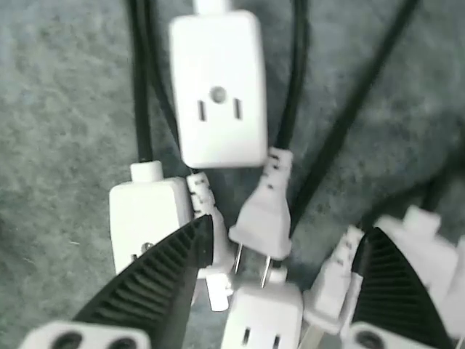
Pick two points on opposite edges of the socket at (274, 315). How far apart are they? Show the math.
True span ≈ 2.8 cm
Opposite edges: (228, 315), (301, 315)
Apparent span = 301 - 228 = 73 px
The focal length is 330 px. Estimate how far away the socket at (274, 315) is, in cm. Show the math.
Depth = focal length * true span / apparent span = 330 * 2.8 / 73 = 12.7 cm
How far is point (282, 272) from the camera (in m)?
0.134
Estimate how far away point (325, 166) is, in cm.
13.0
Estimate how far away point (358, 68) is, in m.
0.124
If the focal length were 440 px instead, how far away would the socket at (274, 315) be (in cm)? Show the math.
Depth = focal length * true span / apparent span = 440 * 2.8 / 73 = 16.9 cm
